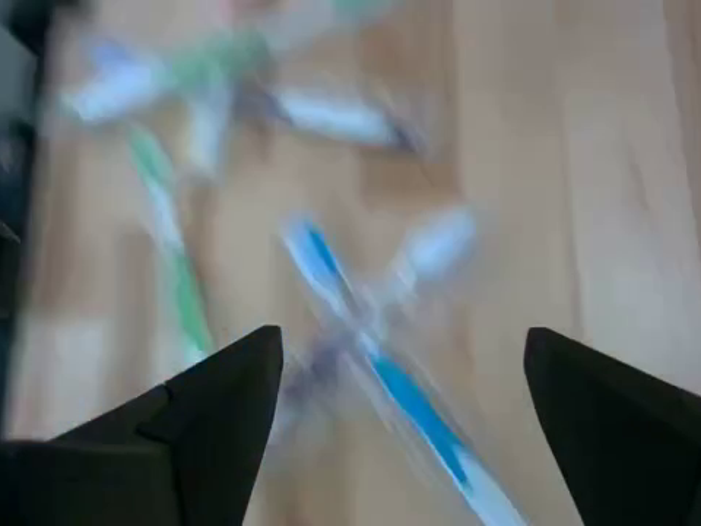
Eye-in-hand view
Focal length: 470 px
the blue toothbrush at <381, 366> distance to camera = 7.8 inches
depth excess of pixel <140, 50> over pixel <638, 214> = 3.1 inches
which nearer pixel <270, 361> or pixel <435, 462> = Pixel <270, 361>
distant one of pixel <425, 349>, pixel <159, 174> = Pixel <159, 174>
